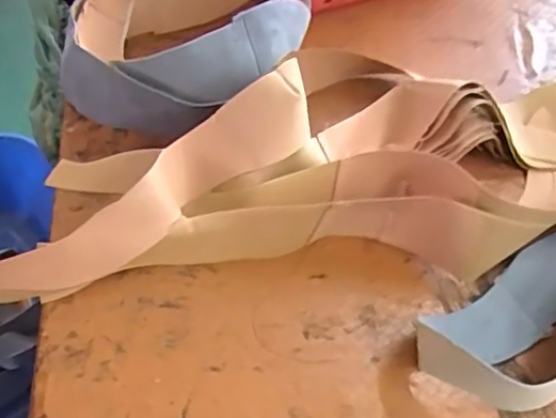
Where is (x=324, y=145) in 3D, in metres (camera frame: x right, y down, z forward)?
(0.035, -0.052, 0.552)

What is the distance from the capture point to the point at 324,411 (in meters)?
0.429

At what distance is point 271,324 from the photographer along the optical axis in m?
0.465

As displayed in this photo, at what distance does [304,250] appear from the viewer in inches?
20.16

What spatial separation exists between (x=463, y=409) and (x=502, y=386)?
36 mm

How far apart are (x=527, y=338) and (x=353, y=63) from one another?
293 mm

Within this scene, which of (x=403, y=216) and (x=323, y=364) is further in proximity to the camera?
(x=403, y=216)

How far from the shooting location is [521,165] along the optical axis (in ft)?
2.042

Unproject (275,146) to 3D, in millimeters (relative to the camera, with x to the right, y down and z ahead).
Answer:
(-5, -47, 495)

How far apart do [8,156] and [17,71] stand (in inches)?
14.03

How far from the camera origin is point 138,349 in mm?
426

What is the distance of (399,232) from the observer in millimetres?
532

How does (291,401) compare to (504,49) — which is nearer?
(291,401)

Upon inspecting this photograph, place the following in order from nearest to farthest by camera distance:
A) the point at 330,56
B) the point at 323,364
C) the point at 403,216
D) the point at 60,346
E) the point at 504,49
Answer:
the point at 60,346 < the point at 323,364 < the point at 403,216 < the point at 330,56 < the point at 504,49

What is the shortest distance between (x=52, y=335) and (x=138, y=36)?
34.7 cm

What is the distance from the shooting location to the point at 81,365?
0.408m

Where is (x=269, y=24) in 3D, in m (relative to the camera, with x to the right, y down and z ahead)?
(-0.012, -0.153, 0.540)

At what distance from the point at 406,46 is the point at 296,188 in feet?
0.943

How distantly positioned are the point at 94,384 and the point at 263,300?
0.143 metres

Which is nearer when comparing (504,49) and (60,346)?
(60,346)

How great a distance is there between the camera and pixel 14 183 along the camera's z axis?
45.31 inches

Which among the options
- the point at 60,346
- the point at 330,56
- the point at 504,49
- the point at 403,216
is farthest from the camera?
the point at 504,49

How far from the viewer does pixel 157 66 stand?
51.4cm
